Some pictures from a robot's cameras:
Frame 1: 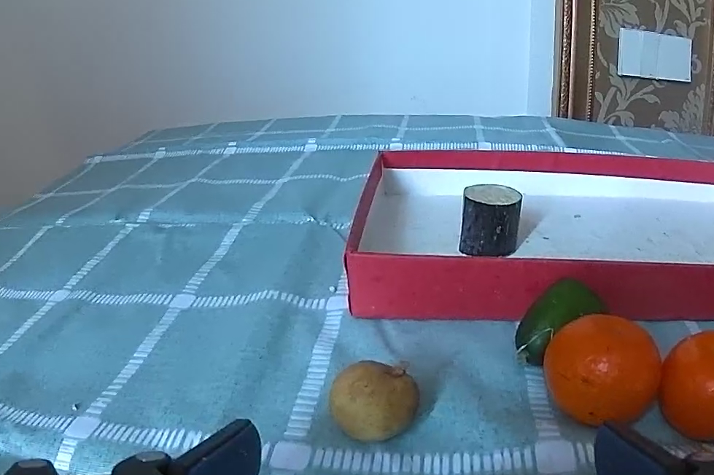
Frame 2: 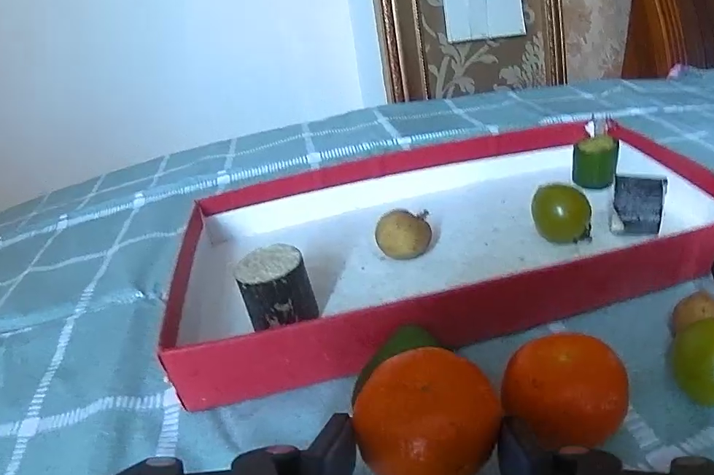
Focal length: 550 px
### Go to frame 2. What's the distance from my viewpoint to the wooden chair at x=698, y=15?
Somewhere near 109.4 centimeters.

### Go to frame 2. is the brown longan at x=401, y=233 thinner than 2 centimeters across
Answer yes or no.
no

